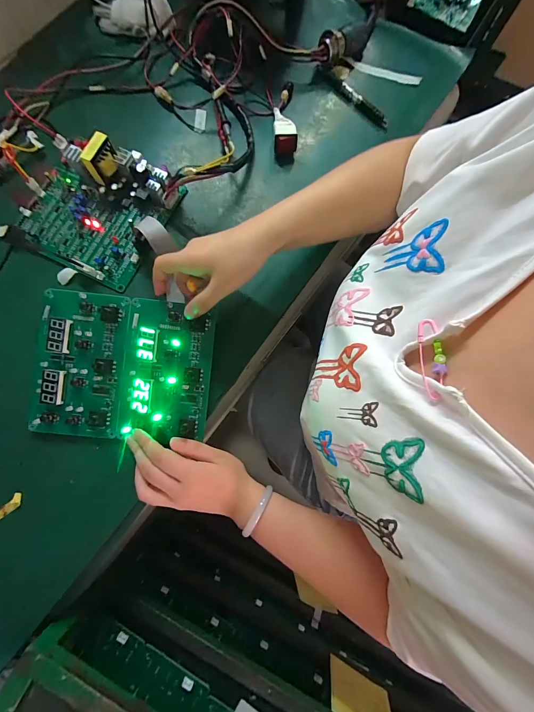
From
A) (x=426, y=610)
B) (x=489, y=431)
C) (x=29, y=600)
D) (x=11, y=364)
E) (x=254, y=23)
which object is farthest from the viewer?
(x=254, y=23)

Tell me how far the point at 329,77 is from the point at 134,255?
1.312 feet

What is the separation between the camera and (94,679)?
298mm

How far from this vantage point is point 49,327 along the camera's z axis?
339 millimetres

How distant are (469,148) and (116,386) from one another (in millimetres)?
418

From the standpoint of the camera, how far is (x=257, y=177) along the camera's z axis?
43.4 centimetres

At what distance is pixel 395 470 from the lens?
204 mm

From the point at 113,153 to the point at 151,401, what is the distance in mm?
320

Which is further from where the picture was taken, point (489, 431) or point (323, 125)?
point (323, 125)

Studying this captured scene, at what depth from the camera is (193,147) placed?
1.454 ft

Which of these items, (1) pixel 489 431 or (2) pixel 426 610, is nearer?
(1) pixel 489 431

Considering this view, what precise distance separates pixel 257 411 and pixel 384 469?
1.161 ft

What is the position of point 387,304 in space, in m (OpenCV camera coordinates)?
(0.105, -0.045, 0.267)

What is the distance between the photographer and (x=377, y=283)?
28.2 cm

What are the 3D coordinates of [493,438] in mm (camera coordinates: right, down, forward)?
(122, 44, 166)

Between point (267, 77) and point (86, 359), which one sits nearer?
point (86, 359)

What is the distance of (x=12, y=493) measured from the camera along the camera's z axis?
1.129 ft

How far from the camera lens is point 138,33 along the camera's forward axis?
0.458 metres

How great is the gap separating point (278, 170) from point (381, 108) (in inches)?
7.36

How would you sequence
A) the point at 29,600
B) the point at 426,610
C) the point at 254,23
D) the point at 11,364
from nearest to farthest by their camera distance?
the point at 426,610
the point at 29,600
the point at 11,364
the point at 254,23

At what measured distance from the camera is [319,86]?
0.462 m

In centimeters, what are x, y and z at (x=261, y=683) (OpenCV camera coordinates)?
(-0.8, 44.6, 41.1)

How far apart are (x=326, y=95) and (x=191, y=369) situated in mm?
457
